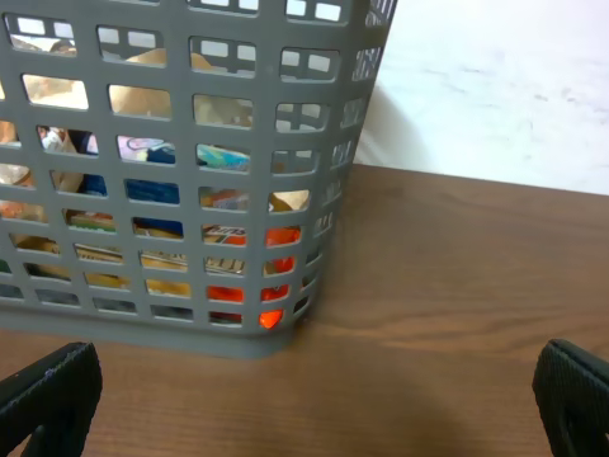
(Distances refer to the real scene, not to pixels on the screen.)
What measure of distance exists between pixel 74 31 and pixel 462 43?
0.483 m

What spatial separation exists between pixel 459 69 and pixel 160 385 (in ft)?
1.647

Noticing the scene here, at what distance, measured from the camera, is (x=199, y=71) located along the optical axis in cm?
16.7

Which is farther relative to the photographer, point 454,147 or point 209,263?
point 454,147

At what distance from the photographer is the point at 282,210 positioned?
0.721 ft

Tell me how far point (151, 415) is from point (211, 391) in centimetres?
3.8

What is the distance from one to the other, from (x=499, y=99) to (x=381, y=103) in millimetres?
159

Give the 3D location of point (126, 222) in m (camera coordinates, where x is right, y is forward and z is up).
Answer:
(-0.092, 0.216, 0.003)

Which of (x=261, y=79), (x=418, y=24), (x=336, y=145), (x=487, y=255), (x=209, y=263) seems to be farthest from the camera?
(x=418, y=24)

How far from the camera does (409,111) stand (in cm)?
56.7

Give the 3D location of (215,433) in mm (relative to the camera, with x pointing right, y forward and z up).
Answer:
(-54, 250, -124)

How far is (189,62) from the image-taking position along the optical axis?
0.542ft

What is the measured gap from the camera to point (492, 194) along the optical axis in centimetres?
57.1

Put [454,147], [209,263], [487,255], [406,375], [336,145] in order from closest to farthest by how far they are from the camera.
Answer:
[336,145] < [209,263] < [406,375] < [487,255] < [454,147]

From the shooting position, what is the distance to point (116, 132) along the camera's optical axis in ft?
0.607

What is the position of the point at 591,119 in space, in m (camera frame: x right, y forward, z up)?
(0.396, 0.549, 0.150)

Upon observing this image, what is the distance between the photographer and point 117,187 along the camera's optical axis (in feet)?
0.666

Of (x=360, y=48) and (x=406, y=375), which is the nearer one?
(x=360, y=48)

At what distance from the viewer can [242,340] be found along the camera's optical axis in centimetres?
28.7

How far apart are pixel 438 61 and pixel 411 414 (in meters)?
0.439

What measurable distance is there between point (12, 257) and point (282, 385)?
183 mm

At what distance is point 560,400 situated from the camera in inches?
3.26

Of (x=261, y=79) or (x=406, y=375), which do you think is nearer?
(x=261, y=79)
